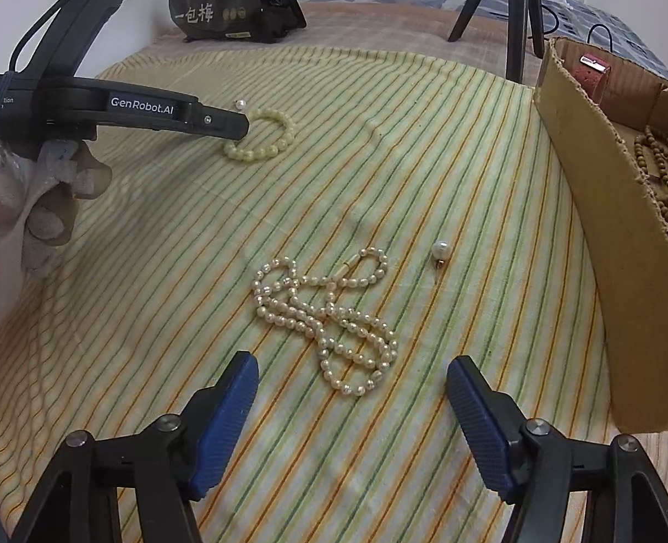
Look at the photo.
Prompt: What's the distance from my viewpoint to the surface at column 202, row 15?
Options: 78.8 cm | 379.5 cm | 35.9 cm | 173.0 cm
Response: 35.9 cm

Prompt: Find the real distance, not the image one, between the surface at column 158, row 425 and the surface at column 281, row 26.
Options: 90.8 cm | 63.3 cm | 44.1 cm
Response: 44.1 cm

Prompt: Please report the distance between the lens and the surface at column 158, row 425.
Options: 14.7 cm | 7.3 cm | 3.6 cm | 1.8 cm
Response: 7.3 cm

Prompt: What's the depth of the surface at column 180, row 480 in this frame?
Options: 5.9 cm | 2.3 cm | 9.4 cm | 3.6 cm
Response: 5.9 cm

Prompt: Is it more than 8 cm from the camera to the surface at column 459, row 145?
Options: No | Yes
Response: Yes

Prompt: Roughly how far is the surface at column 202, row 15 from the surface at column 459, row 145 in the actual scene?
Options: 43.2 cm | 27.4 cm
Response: 43.2 cm

